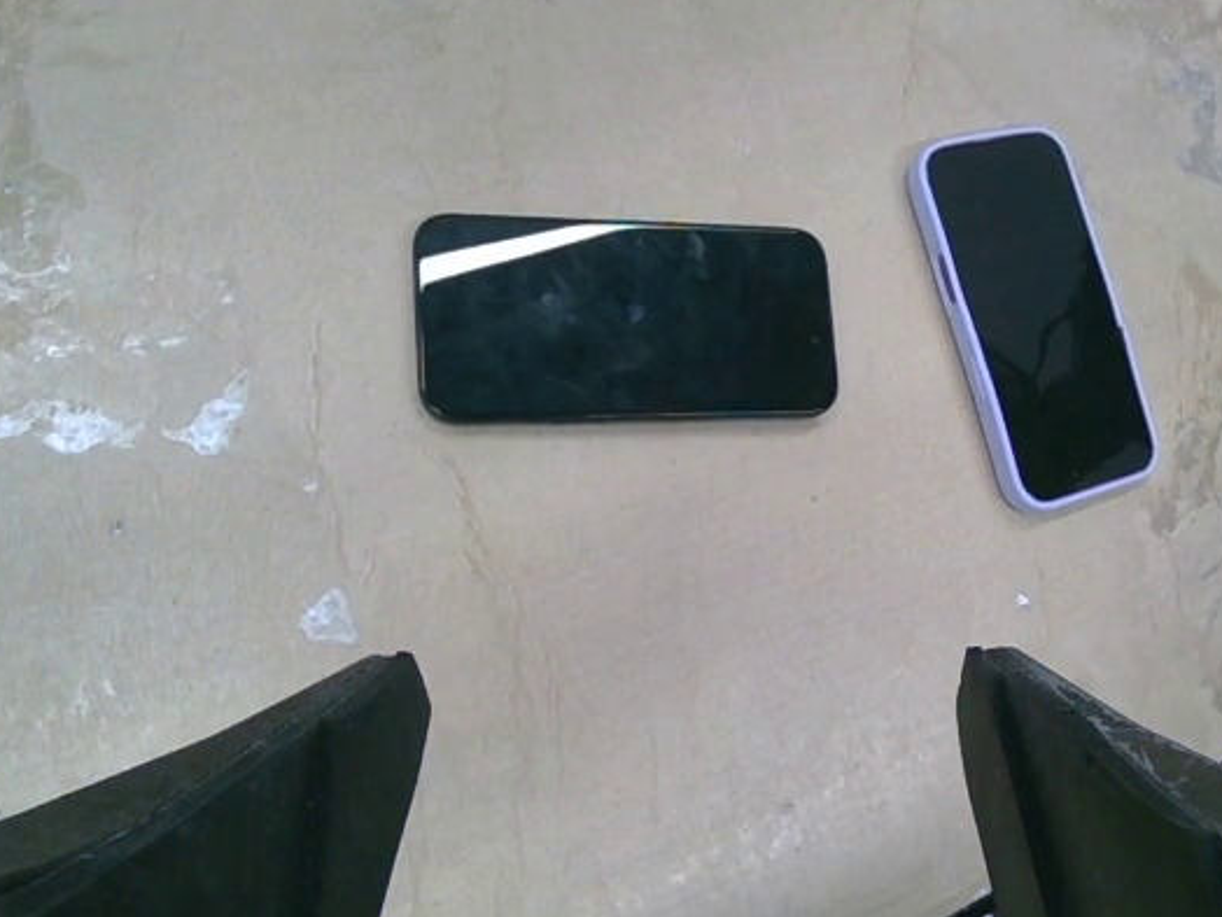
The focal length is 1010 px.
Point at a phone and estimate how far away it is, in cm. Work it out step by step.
Position in the image: (591, 318)
Opposite edges: (415, 320), (830, 311)
Size in pixels = sqrt((830 - 415)^2 + (320 - 311)^2) = 415 px
True size ≈ 14.5 cm
Depth = focal length * true size / size in pixels = 1010 * 14.5 / 415 = 35.3 cm
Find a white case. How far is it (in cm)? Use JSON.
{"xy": [1017, 493], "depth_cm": 38.9}
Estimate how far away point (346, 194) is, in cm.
32.7
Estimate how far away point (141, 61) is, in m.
0.31
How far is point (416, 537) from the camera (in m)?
0.32
